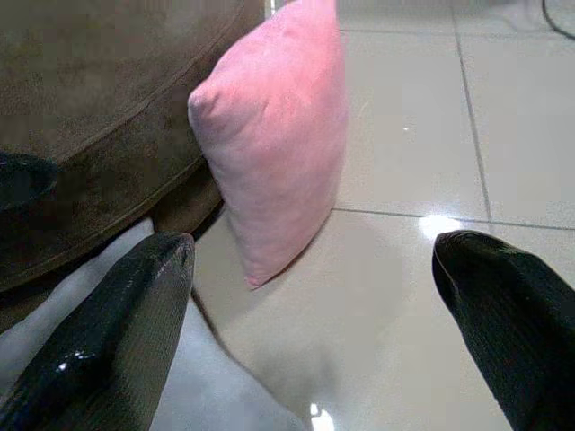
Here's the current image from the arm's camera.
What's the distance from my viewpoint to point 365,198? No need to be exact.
700 mm
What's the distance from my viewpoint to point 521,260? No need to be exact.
74 mm
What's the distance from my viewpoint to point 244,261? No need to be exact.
576 mm
